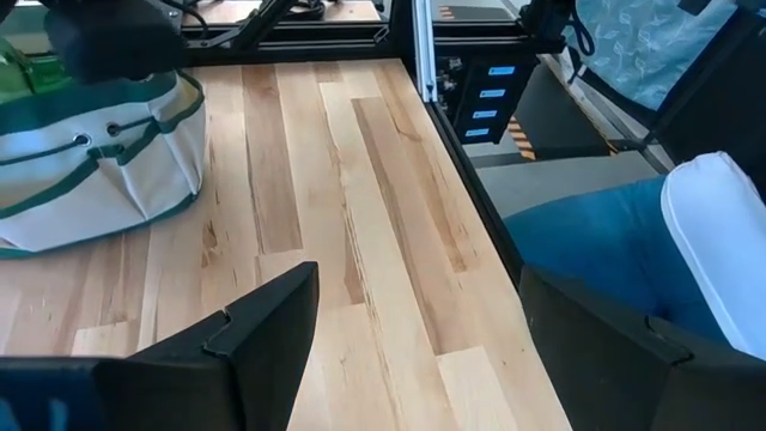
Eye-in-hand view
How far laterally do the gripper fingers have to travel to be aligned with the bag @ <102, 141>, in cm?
21.7cm to the left
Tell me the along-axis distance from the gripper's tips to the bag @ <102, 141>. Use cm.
about 18.4cm
